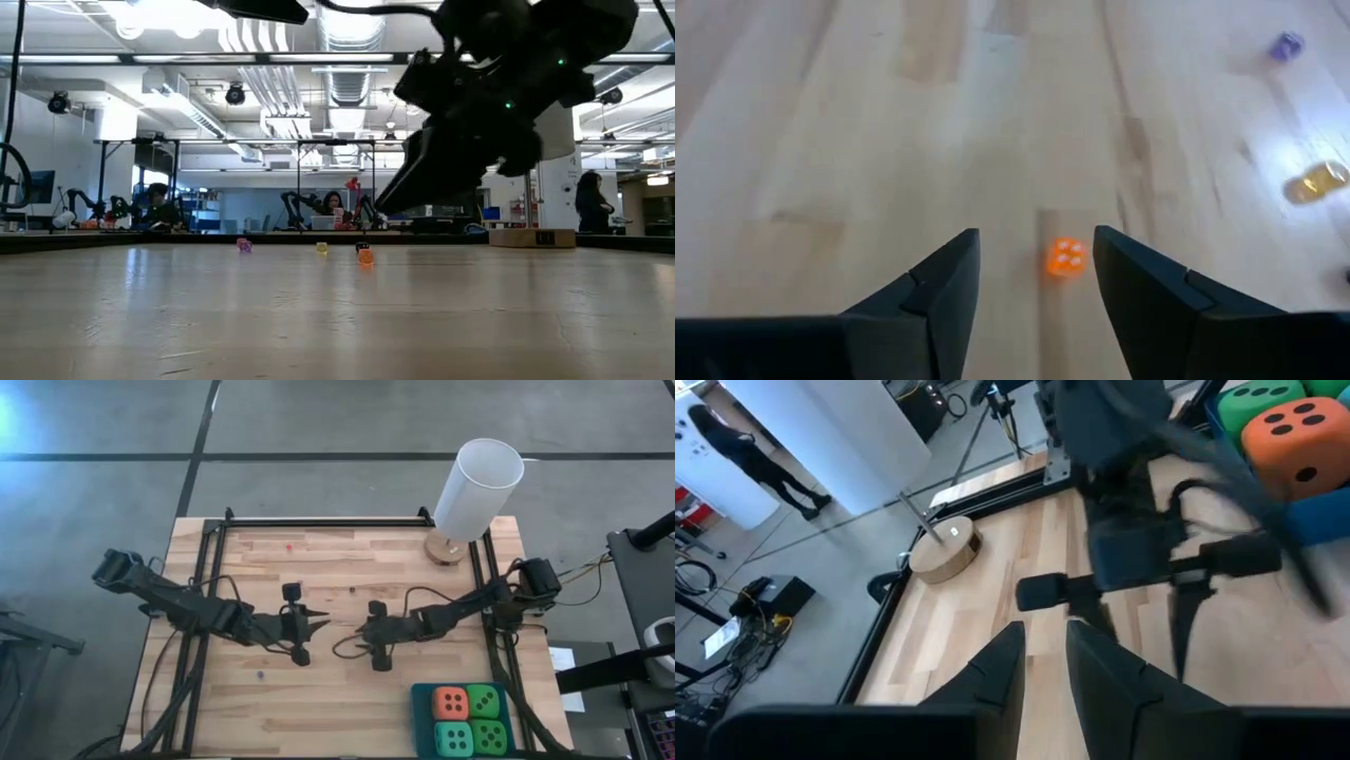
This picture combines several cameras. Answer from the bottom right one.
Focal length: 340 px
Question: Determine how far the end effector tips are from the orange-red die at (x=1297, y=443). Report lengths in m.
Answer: Approximately 0.371 metres

